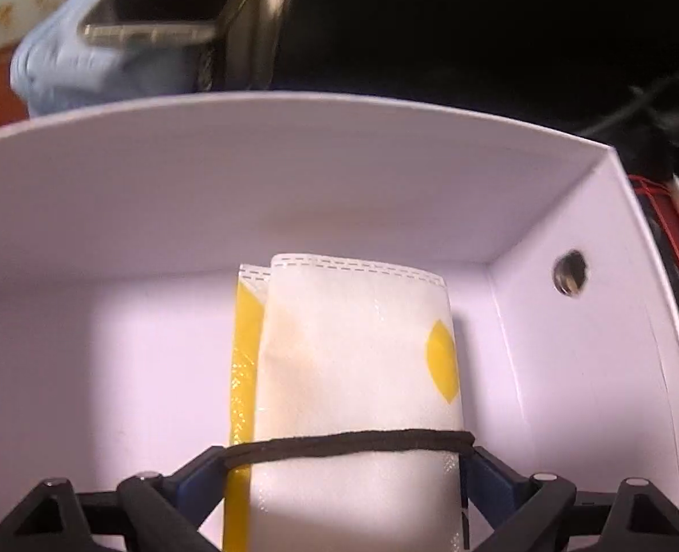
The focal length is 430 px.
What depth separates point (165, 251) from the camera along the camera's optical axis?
0.176 metres

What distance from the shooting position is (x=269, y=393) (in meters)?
0.127

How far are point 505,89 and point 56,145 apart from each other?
0.205 m

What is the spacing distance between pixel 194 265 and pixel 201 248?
0.013 m

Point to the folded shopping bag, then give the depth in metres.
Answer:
[350, 366], 0.134 metres

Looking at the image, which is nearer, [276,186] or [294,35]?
[276,186]

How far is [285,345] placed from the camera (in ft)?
0.443

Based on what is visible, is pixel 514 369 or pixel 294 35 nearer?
pixel 294 35

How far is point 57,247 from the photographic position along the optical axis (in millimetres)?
154

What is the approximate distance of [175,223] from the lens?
161 mm

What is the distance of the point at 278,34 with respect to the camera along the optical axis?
0.180 m

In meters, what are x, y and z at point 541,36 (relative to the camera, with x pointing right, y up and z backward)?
(0.095, 0.122, -0.168)

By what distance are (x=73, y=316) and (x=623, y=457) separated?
0.826 feet

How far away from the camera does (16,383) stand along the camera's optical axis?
154 mm

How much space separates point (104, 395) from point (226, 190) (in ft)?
0.345

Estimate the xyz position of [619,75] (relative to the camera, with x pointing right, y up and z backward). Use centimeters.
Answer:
(14.7, 11.7, -17.7)

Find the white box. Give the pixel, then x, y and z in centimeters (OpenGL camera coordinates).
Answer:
(236, 196), at (-3.8, 3.1, -15.5)

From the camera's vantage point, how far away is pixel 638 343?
0.135 m
